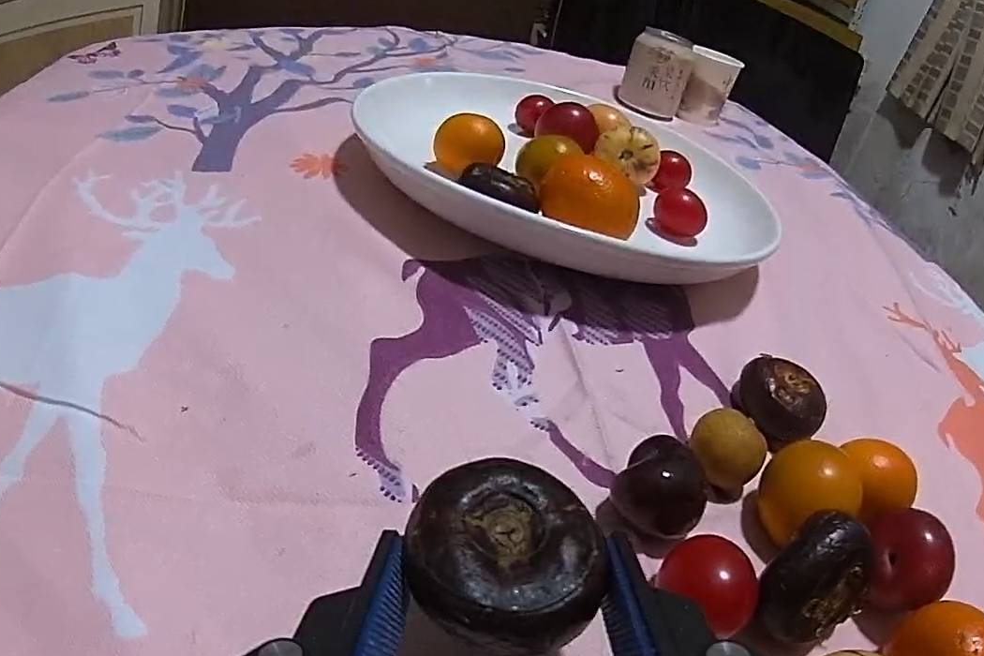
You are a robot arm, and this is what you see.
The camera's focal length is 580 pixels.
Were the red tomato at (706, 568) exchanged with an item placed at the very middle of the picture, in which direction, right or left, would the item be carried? Right
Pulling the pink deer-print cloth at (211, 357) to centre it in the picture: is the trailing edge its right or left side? Left
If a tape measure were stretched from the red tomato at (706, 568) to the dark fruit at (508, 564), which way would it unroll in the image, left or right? Left
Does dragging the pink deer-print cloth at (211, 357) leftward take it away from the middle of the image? Yes
